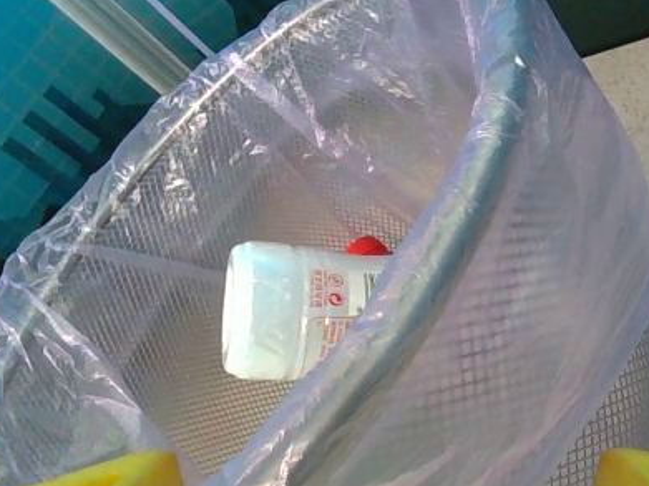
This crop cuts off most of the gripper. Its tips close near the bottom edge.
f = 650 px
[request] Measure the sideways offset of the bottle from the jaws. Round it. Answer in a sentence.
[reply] Taken left-right from the claw, the bottle is located 3 centimeters to the left.
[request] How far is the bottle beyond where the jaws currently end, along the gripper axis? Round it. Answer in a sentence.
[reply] Moving straight along its axis, the tool tip reaches the level of the bottle after 15 centimeters.
